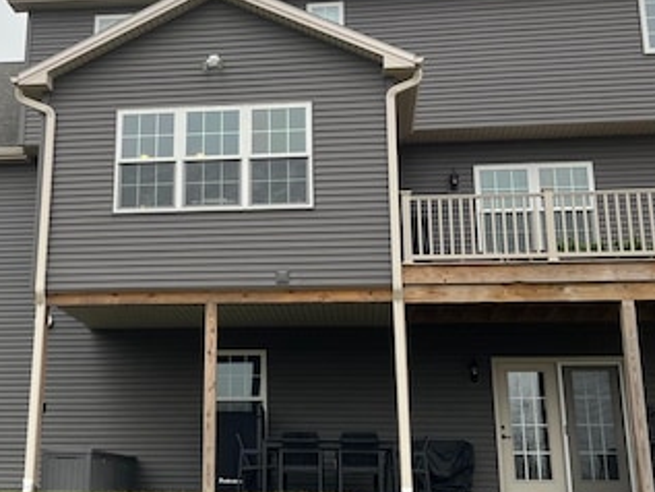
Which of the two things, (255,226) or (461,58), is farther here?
(461,58)

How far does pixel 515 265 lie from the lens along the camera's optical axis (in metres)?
11.4

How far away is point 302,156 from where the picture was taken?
11542mm

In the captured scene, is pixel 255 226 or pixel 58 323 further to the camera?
pixel 58 323

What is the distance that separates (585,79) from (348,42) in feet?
14.1

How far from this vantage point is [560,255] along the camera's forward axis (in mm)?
11408

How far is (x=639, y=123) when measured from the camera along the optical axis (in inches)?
544

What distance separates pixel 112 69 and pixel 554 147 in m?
6.57

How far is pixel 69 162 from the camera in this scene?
11632mm

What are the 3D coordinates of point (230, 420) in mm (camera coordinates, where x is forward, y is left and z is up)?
(13390, 1387, -2471)

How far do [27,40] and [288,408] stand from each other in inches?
279

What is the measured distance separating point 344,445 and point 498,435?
2425 mm

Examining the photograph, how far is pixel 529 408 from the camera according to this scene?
44.8 feet

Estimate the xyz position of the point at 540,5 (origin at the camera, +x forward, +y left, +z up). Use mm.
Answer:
(14530, -3169, 3632)

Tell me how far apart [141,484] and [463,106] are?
7.18 m

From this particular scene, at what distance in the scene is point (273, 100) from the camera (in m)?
11.7

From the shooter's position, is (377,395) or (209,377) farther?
(377,395)

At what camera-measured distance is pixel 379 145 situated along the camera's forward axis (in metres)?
11.5

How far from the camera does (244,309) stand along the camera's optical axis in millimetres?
12127

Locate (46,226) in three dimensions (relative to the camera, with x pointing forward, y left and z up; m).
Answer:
(11.37, 3.49, 0.24)

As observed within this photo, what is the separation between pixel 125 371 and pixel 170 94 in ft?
14.2
